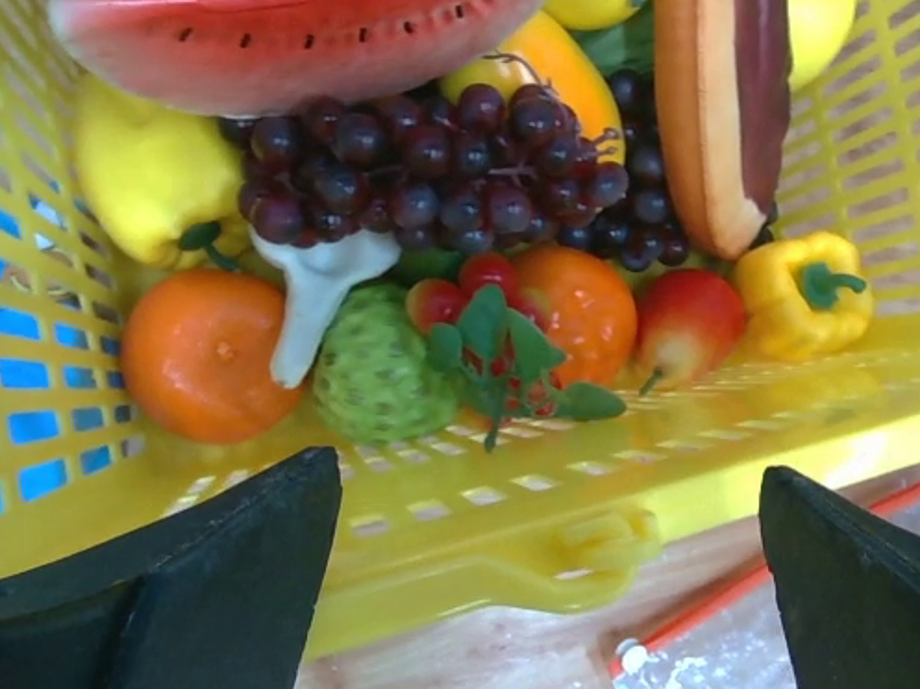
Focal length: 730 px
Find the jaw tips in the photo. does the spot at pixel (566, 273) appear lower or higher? higher
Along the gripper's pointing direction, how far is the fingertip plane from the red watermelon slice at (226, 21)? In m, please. 0.137
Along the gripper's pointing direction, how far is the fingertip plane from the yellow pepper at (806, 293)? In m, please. 0.209
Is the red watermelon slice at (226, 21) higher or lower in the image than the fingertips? higher
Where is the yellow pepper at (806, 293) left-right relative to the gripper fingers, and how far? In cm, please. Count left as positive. -13.6
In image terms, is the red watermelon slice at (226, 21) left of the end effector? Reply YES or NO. YES
